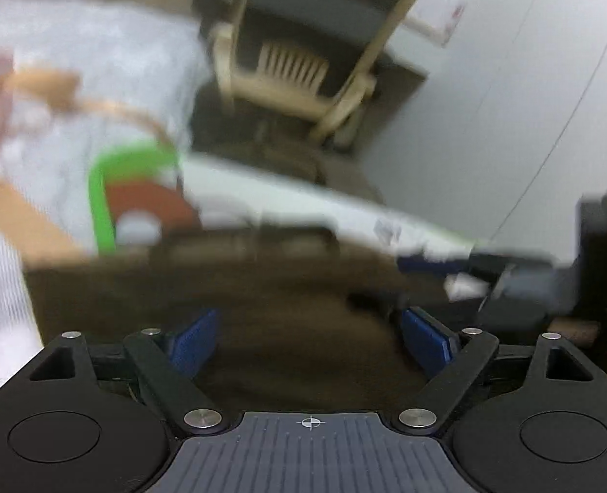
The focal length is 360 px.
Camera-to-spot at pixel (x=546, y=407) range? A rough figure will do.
6 centimetres

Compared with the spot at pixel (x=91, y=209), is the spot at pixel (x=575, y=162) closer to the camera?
no

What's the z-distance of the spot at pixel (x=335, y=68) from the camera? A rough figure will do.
98 centimetres

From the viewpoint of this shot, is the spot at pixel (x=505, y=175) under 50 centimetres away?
no

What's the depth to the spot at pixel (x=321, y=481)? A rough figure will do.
5 centimetres

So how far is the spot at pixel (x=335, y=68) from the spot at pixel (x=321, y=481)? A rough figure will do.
109 centimetres

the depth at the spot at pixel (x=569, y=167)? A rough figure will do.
79 centimetres

